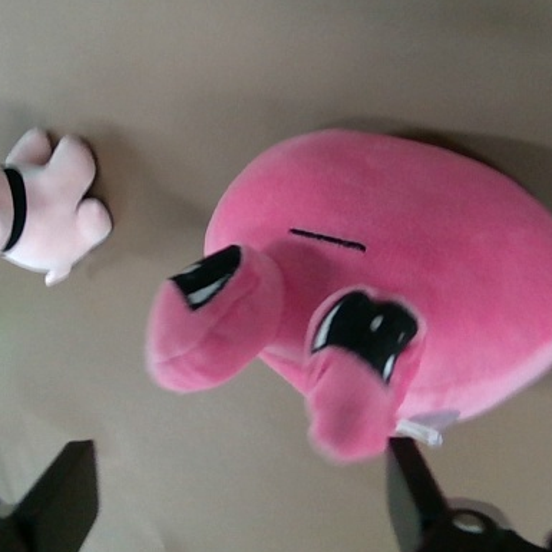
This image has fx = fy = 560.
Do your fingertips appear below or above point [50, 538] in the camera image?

Above

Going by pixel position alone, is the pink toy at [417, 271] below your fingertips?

No

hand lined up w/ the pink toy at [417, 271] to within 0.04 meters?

No

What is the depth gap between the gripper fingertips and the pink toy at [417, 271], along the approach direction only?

About 1.9 inches

